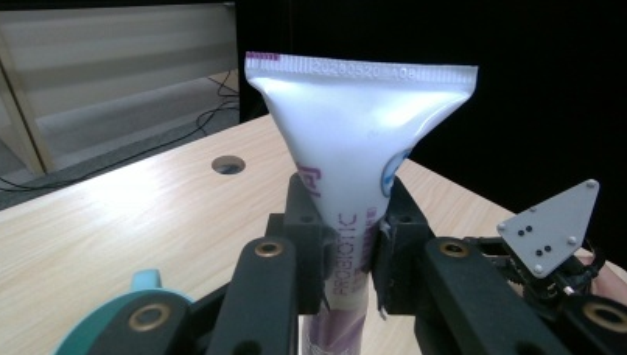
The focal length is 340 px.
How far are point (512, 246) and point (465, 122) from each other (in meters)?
0.823

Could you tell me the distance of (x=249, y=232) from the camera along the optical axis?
408 millimetres

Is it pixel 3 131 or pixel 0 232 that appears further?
pixel 3 131

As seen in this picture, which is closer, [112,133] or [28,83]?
[28,83]

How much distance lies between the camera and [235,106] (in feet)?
6.805

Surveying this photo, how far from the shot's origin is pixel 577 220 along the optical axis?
266 millimetres

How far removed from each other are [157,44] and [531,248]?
1542 mm

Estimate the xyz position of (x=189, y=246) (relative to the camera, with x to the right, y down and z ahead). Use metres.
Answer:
(-0.140, 0.078, 0.377)

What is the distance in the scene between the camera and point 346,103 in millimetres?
75

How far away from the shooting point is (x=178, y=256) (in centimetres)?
36.5

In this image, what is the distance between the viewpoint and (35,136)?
1.232 meters

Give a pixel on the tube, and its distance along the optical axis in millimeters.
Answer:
(353, 120), 74 millimeters

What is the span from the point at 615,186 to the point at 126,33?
5.384ft

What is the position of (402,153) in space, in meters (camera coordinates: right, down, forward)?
(0.020, -0.005, 0.077)

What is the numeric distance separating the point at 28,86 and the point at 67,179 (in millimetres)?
387

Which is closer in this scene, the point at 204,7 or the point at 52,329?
the point at 52,329

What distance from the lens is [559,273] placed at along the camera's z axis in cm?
27.4

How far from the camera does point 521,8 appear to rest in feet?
2.673
